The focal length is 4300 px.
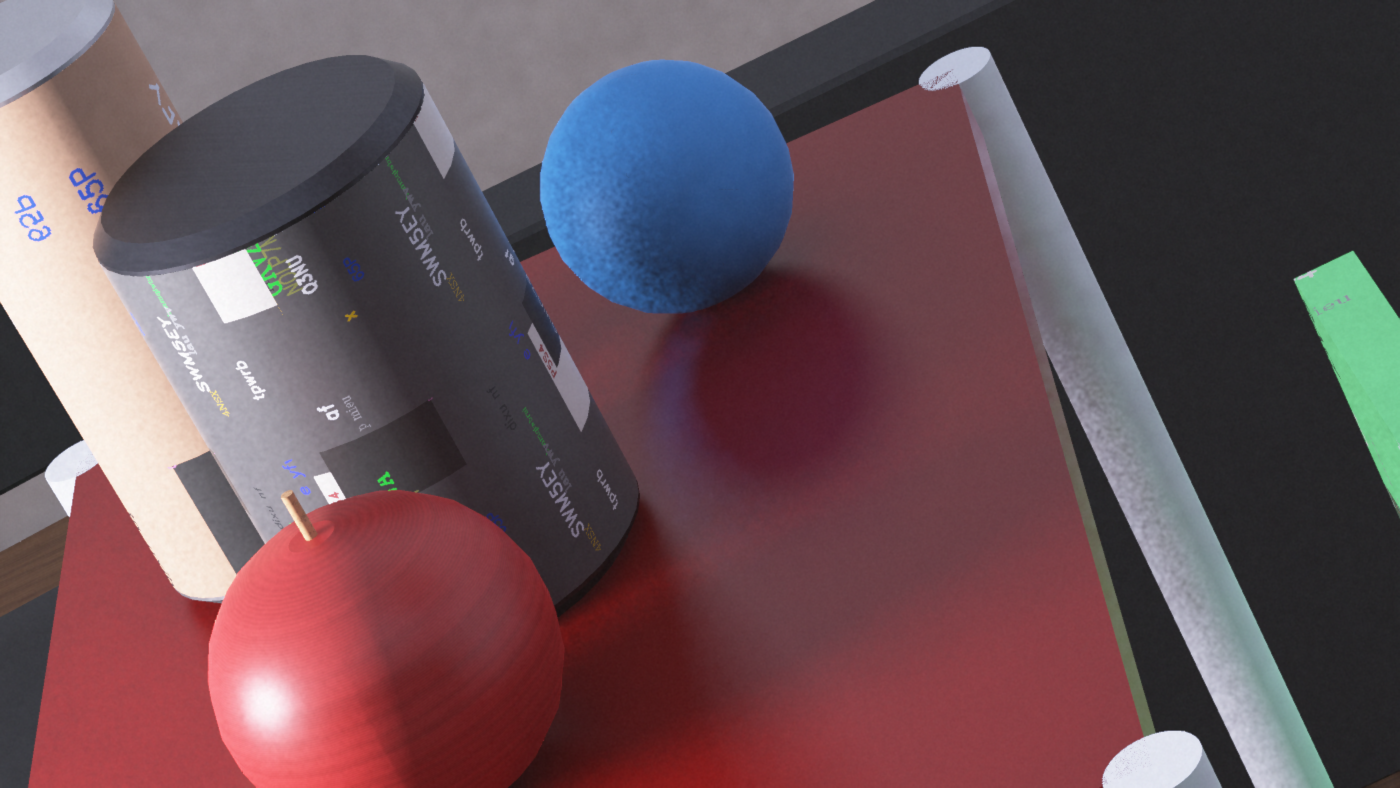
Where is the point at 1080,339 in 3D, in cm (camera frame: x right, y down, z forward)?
(9.2, -1.3, 104.2)

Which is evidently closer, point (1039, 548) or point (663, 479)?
point (1039, 548)

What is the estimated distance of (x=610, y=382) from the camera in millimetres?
959

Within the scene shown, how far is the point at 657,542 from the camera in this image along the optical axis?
0.887m

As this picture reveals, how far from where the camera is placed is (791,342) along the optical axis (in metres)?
0.936

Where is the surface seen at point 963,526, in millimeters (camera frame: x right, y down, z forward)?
(51, 26, 838)

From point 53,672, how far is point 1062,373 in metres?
0.259

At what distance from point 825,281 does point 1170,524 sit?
15.5 cm

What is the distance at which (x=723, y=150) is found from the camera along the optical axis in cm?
93.7

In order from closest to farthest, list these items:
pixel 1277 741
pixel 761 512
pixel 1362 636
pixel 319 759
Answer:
1. pixel 319 759
2. pixel 761 512
3. pixel 1277 741
4. pixel 1362 636

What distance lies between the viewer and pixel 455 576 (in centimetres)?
80.0

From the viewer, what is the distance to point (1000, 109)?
1.016 metres

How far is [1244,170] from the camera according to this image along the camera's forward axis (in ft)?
8.299

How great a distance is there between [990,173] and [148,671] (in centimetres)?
22.2

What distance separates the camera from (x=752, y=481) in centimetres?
89.1

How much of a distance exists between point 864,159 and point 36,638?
5.658ft

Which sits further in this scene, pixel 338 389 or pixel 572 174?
pixel 572 174

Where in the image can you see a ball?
(667, 186)
